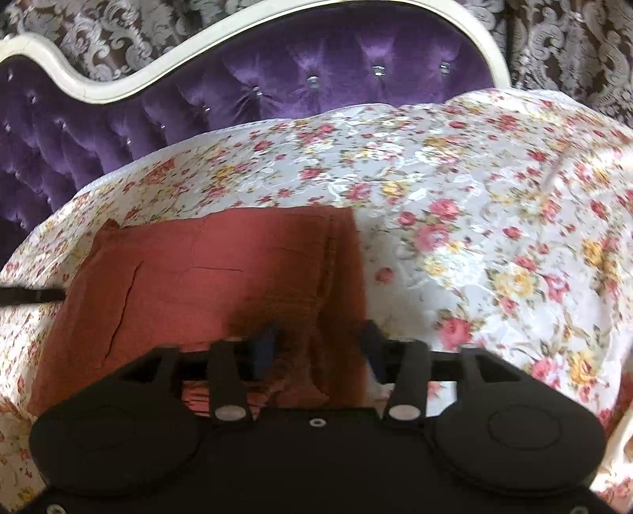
- range to the pants at column 206, row 276: 175 mm
- farther from lens, the floral bedspread at column 494, row 218 or the spot at column 451, row 290: the floral bedspread at column 494, row 218
- foreground pick, the spot at column 337, row 159 vs the spot at column 224, row 258: the spot at column 224, row 258
